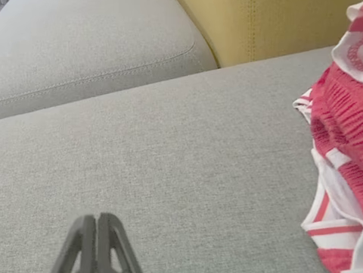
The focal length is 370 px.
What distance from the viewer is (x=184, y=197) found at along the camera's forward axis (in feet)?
0.859

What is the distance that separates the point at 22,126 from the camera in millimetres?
409

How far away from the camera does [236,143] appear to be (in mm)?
310

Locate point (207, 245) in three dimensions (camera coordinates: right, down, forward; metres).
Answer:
(0.016, 0.065, 0.226)

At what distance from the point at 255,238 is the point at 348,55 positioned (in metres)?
0.113

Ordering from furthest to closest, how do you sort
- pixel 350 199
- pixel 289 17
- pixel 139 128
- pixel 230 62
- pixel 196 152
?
pixel 230 62
pixel 289 17
pixel 139 128
pixel 196 152
pixel 350 199

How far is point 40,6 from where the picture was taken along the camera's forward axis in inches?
39.43

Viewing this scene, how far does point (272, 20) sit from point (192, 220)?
40.3 centimetres

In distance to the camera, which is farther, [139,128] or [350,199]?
[139,128]

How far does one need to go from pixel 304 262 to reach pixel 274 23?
1.385 feet

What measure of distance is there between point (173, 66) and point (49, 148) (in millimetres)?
338

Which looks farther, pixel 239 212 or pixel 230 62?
pixel 230 62

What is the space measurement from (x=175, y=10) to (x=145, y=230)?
654 mm

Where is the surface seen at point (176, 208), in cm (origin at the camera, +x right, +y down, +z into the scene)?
(-0.3, 4.8, 25.3)

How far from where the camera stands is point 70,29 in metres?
0.744

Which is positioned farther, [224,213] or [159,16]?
[159,16]

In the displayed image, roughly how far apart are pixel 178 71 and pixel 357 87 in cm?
43.2

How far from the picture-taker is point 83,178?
29.2 cm

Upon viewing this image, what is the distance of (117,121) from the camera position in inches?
14.61

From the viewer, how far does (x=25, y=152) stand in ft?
1.122

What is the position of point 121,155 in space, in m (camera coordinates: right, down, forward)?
(-0.050, 0.015, 0.314)

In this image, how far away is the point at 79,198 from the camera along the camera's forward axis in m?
0.270

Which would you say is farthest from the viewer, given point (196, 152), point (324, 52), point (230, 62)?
point (230, 62)
